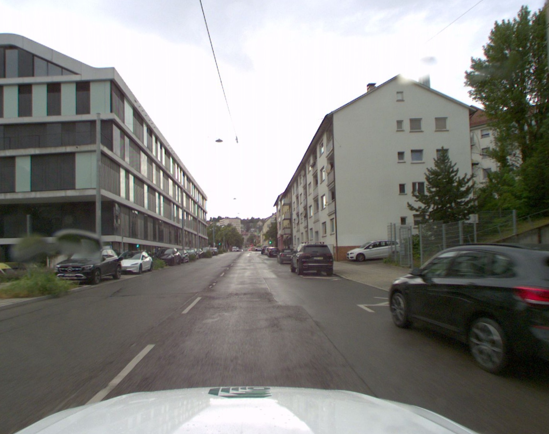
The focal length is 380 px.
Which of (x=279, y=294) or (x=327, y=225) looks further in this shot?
(x=327, y=225)

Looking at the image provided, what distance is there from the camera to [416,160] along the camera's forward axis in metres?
34.5

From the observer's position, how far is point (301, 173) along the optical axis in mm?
52982

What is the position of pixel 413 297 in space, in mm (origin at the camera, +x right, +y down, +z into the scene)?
(2423, 1418, 6935)

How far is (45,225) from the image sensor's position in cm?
3167

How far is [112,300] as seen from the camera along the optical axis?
12318 millimetres

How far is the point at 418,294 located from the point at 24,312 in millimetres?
10125

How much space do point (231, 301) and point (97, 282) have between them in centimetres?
822

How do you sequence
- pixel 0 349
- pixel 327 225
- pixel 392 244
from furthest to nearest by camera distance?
pixel 327 225
pixel 392 244
pixel 0 349

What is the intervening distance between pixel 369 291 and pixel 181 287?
7.57m

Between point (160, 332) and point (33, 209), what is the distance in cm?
3166

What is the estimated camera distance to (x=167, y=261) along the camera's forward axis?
32.1 metres

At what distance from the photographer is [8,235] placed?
31.4 m

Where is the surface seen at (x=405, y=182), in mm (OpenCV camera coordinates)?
(10974, -2789, 34109)

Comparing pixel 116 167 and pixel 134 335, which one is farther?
pixel 116 167

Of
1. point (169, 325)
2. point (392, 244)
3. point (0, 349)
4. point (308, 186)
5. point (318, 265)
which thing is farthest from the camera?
point (308, 186)

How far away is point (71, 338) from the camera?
672 cm

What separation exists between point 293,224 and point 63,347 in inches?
2358

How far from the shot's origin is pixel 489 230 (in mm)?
24891

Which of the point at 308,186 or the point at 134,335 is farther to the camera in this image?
the point at 308,186

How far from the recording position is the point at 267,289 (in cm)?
1454

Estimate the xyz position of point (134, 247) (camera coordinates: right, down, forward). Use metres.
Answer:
(-14.94, 3.21, 38.29)

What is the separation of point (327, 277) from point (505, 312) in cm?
1588
